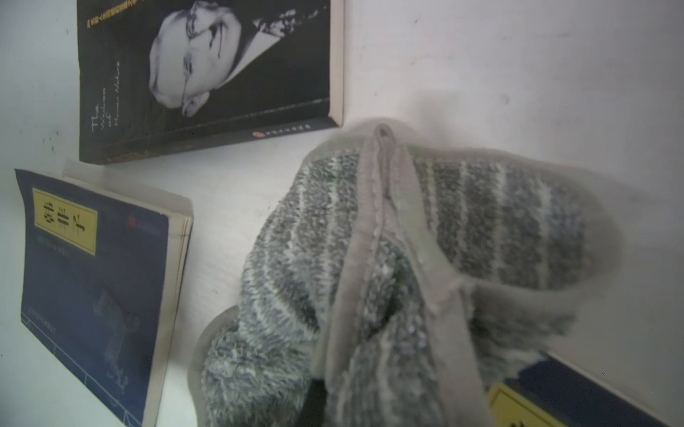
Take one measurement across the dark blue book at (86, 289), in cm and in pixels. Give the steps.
Physical size ≈ 14.2 cm
Edge pixels: (72, 373), (108, 172)
Size in pixels = √((108 - 72)² + (373 - 172)²) = 204 px
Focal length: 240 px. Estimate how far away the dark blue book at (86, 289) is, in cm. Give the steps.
Distance from the camera = focal length · physical size / size in pixels = 240 · 14.2 / 204 = 16.7 cm
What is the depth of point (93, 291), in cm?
17.0
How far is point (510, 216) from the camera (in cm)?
8.0
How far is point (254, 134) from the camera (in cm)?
12.1
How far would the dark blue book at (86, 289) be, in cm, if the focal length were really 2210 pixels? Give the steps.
Distance from the camera = focal length · physical size / size in pixels = 2210 · 14.2 / 204 = 153.8 cm
